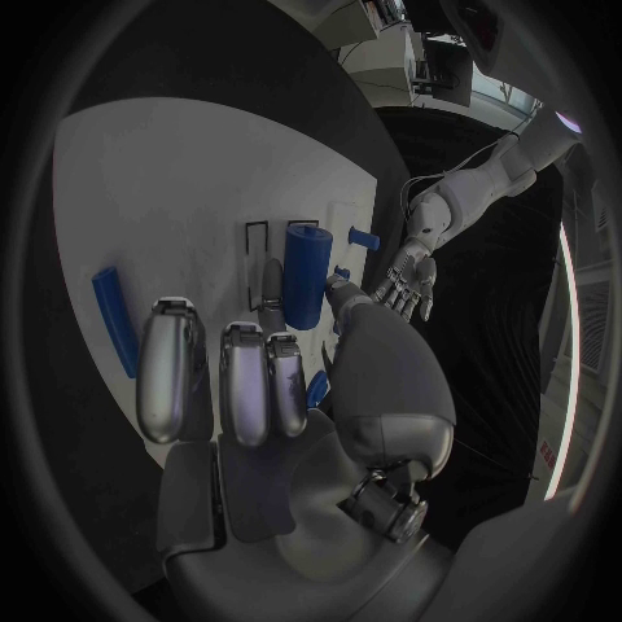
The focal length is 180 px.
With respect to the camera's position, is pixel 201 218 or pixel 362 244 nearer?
pixel 201 218

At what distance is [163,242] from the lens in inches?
3.17

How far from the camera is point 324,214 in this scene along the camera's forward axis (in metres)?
0.190

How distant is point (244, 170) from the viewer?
0.349 ft

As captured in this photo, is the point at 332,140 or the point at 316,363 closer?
the point at 332,140

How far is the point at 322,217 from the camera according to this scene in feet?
0.615

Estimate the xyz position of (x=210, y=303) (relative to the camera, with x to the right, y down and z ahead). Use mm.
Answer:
(-70, -4, 117)

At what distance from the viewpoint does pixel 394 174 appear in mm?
360

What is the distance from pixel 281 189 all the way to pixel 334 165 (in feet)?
0.295

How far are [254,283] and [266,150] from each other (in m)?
0.086

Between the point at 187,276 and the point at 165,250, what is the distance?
0.020 m

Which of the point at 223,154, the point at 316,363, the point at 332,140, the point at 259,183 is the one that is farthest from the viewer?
the point at 316,363

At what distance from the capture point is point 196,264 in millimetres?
101

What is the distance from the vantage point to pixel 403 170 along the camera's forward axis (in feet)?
1.378

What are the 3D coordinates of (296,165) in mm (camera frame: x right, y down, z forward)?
(-10, -107, 140)

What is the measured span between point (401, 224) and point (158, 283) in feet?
2.100

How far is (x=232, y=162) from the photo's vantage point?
0.098 metres

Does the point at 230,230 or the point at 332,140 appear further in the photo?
the point at 332,140

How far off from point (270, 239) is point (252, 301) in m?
0.042

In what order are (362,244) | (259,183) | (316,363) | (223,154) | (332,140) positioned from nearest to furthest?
(223,154) < (259,183) < (332,140) < (362,244) < (316,363)

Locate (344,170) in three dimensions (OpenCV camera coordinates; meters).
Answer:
(0.048, -0.145, 0.196)

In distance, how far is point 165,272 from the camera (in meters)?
0.086

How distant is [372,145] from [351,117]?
0.083m
